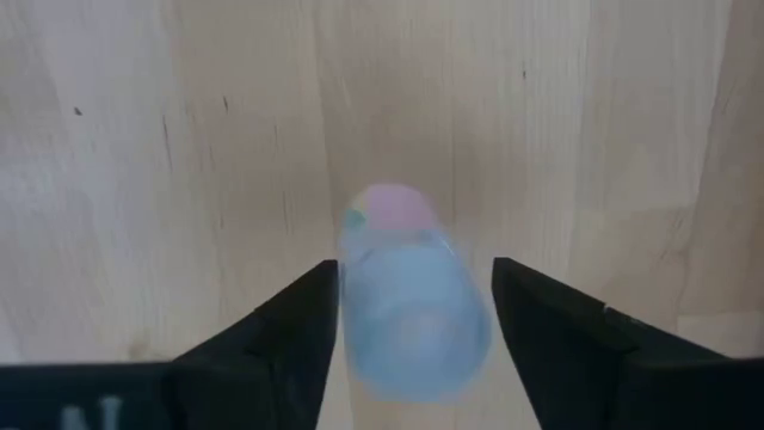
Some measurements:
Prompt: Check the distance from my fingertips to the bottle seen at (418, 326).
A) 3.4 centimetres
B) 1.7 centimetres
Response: B)

